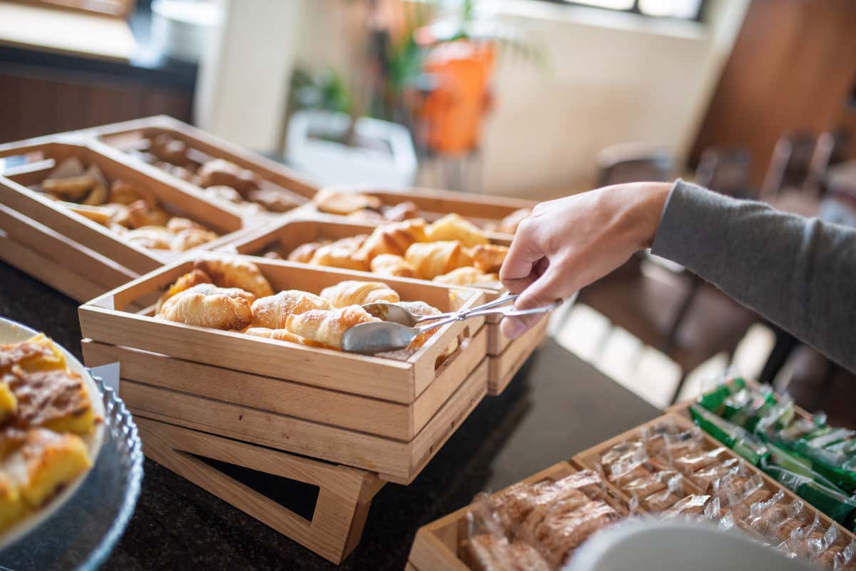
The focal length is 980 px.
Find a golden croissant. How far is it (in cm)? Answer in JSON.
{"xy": [327, 323], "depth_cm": 93.4}
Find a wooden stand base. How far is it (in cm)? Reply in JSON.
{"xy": [328, 477], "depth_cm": 94.9}
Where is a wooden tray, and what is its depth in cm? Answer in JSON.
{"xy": [292, 372], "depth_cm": 93.4}
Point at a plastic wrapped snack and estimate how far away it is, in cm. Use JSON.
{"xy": [699, 460], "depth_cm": 104.7}
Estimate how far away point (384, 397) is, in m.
0.910
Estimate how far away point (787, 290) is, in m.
0.912
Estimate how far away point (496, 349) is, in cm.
110.5
